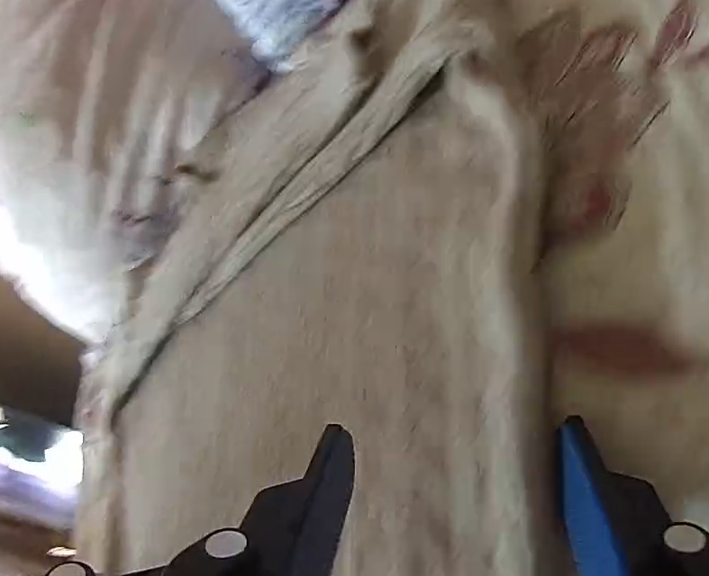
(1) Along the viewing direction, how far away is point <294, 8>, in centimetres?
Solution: 36.4
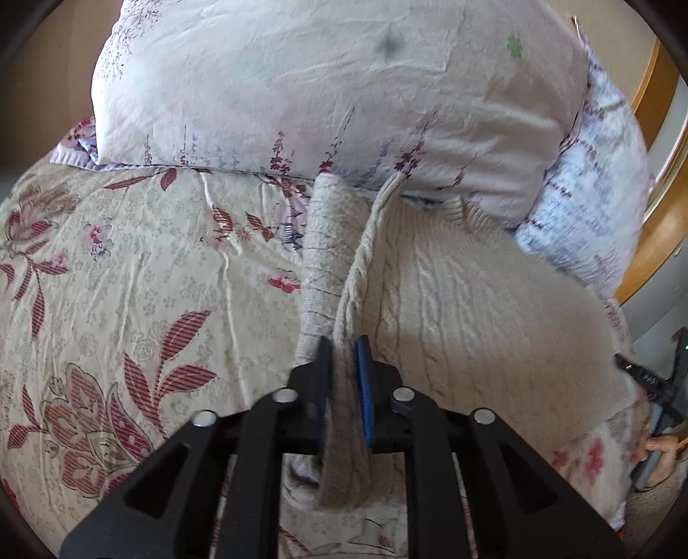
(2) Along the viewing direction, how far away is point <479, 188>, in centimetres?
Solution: 22.9
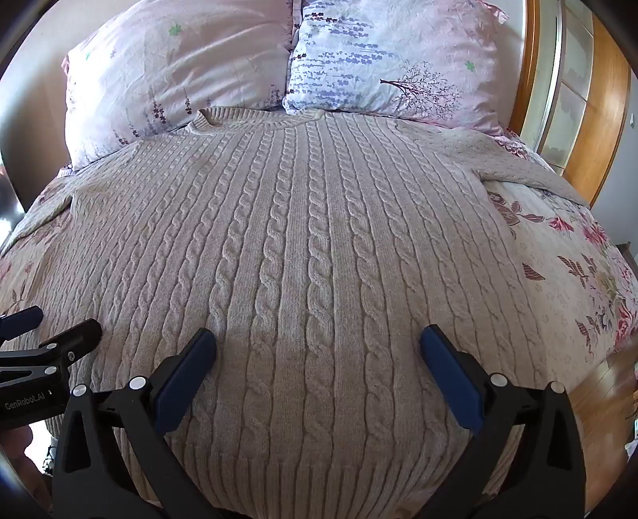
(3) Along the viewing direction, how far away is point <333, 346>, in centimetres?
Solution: 10.9
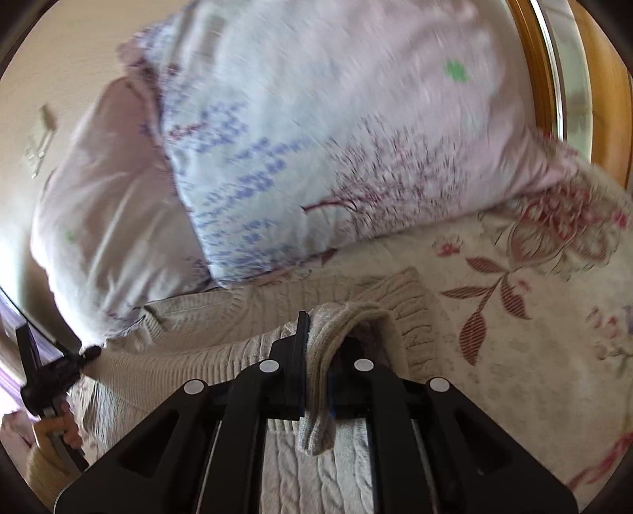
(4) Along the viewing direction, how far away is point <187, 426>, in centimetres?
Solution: 4.8
